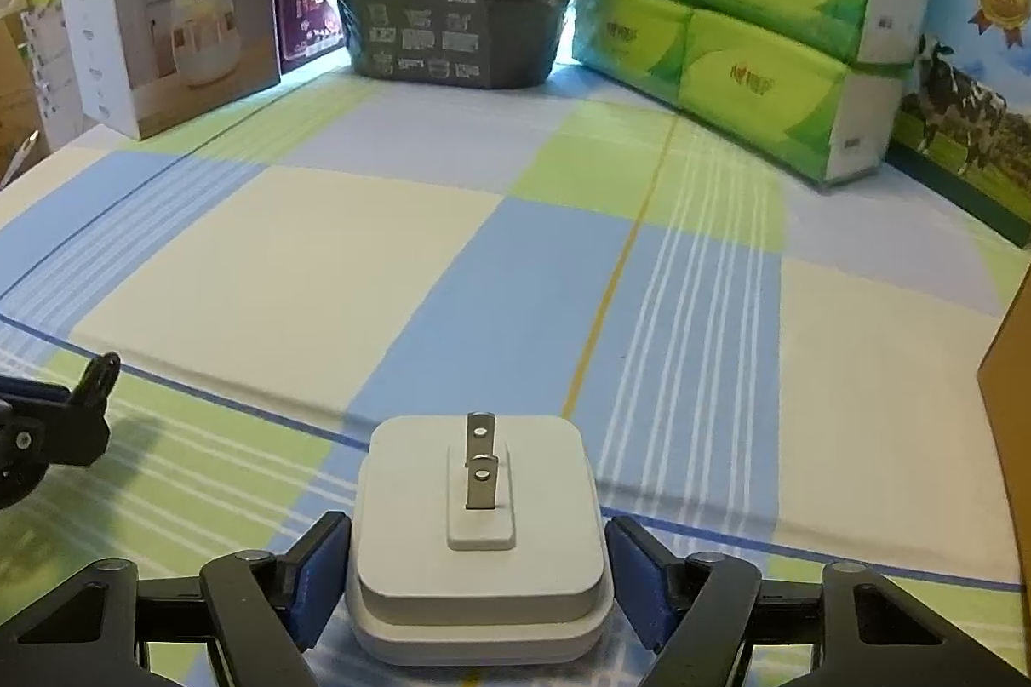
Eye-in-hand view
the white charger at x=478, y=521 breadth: 5.1 centimeters
